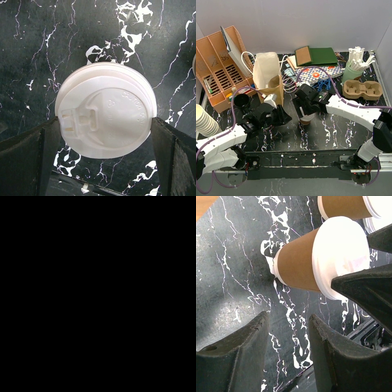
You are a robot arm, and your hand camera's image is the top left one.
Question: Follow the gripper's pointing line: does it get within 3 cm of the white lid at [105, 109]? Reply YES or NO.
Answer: YES

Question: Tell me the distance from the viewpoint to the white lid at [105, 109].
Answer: Close to 13.9 cm.

